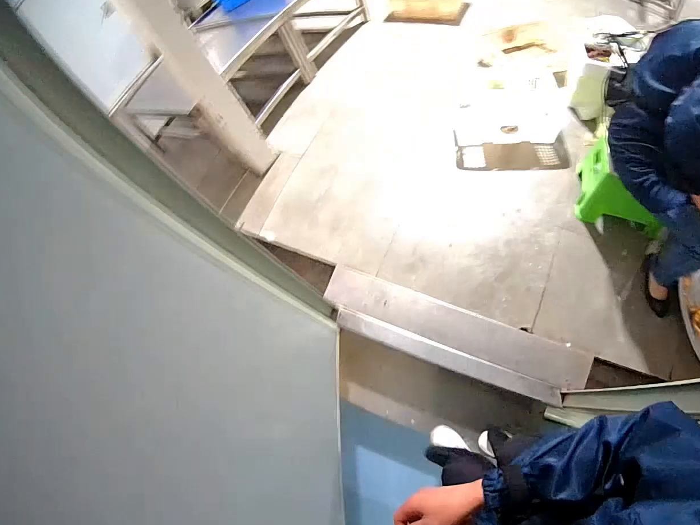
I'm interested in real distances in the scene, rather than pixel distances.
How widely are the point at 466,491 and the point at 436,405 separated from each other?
0.924 m

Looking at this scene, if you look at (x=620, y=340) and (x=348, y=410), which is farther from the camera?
(x=348, y=410)

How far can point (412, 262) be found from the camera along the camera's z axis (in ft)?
4.088

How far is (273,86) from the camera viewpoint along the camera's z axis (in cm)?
224.3

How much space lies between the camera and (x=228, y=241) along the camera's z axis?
738 millimetres

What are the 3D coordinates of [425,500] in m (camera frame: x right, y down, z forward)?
(0.078, 0.288, 0.350)

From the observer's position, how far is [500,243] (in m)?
1.172

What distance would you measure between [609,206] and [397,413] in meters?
1.093

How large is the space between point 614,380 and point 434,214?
2.930ft

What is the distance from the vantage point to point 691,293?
0.827 meters

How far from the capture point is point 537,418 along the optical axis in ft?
3.583

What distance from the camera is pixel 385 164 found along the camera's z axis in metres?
1.412

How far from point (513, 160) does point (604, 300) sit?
2.193 ft

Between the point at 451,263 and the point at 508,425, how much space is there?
25.20 inches

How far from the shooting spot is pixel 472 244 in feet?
3.961

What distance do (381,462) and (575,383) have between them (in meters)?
0.817

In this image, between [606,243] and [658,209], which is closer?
[658,209]

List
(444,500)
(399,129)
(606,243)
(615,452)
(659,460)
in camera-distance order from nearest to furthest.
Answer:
1. (659,460)
2. (615,452)
3. (444,500)
4. (606,243)
5. (399,129)

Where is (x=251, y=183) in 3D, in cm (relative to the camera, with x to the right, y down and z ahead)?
(-52.1, -40.7, 175.8)

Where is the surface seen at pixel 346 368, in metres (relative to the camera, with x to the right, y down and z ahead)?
(-0.020, 0.402, 1.307)

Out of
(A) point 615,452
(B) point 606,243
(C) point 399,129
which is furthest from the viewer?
(C) point 399,129

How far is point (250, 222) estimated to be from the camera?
151.6cm

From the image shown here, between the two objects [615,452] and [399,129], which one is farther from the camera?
[399,129]
